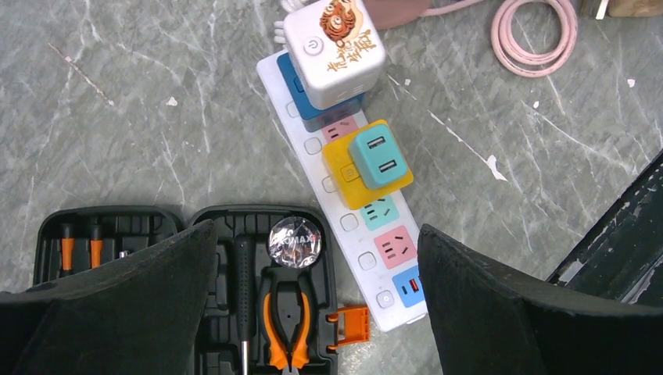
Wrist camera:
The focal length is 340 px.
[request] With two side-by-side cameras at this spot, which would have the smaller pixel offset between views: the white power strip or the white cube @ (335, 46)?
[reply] the white power strip
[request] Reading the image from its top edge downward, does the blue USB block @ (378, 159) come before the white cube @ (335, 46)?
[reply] no
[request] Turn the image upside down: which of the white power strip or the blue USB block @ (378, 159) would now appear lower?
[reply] the blue USB block
